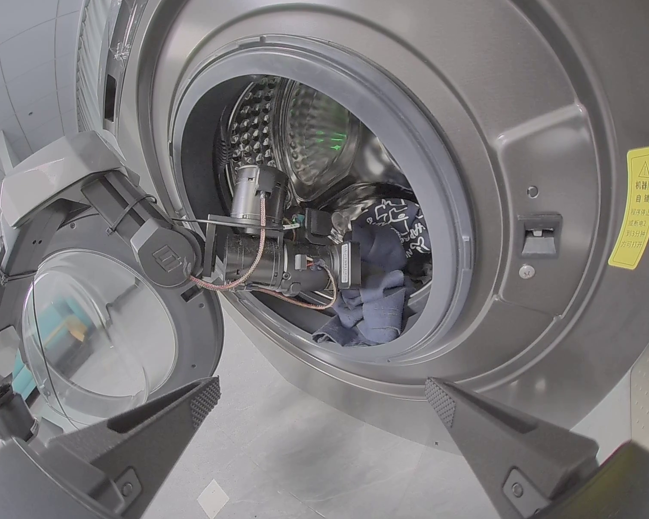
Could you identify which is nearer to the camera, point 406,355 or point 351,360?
point 406,355

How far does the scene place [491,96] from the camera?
65 millimetres

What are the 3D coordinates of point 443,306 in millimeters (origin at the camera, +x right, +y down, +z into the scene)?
(78, 30, 135)

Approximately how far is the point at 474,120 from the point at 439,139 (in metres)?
0.018

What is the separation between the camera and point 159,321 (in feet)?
0.986

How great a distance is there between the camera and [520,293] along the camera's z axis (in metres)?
0.103

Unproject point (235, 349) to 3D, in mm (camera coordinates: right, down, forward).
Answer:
(-382, 387, 874)

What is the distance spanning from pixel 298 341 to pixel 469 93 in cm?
33.0

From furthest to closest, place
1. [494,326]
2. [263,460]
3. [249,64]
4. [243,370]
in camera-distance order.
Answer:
[243,370] → [263,460] → [494,326] → [249,64]

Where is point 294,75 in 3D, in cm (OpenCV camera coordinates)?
(-1.5, -9.8, 9.8)

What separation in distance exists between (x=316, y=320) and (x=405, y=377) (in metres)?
0.147

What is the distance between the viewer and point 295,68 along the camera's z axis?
0.096 m

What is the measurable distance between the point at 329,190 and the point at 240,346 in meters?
0.754

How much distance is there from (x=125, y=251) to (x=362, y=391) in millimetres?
419

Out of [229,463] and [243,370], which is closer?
[229,463]

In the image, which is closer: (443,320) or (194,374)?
(443,320)

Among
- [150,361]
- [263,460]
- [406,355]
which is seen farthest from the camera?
[263,460]

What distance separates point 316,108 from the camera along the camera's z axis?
39.9 centimetres

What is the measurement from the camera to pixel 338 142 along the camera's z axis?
408 mm

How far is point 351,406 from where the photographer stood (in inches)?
16.03

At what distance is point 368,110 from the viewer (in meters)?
0.093

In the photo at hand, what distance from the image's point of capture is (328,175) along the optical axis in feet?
1.540

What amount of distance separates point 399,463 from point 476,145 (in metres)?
0.529
